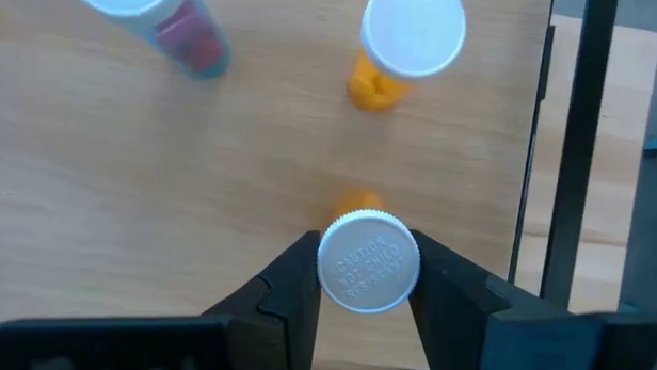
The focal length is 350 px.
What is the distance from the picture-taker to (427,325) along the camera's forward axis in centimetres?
8.6

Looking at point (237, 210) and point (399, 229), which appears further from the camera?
point (237, 210)

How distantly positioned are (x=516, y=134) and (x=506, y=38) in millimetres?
42

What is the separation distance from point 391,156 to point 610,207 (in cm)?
28.4

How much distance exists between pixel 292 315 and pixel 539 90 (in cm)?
14.8

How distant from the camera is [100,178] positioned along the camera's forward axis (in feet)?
0.47

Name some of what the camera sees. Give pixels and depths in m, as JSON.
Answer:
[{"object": "upright bottle", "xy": [369, 262], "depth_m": 0.089}, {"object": "orange bottle", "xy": [397, 50], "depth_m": 0.085}]

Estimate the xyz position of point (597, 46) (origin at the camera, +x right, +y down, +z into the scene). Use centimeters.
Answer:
(9.2, -4.7, 11.5)

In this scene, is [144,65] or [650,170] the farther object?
[650,170]

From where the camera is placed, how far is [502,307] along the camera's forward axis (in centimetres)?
6.0

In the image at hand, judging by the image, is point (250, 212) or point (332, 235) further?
point (250, 212)

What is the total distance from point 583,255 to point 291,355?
346mm

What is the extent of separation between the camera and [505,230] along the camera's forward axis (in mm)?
152

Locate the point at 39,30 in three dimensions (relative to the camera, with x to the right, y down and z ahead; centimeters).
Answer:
(-11.8, -6.3, 14.1)

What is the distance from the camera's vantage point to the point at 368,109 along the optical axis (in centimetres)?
14.6

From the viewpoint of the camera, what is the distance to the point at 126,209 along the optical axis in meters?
0.14

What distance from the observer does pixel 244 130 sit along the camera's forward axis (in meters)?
0.14

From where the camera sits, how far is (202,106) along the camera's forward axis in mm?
145
